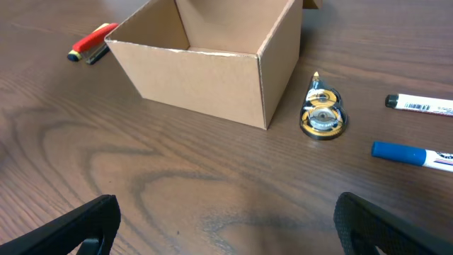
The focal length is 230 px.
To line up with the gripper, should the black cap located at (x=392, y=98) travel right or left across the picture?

Left

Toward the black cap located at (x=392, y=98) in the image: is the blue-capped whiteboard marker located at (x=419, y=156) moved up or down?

Up

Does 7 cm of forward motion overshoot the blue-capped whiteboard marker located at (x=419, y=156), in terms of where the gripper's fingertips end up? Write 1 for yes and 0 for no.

0

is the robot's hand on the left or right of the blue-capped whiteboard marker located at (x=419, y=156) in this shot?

Left

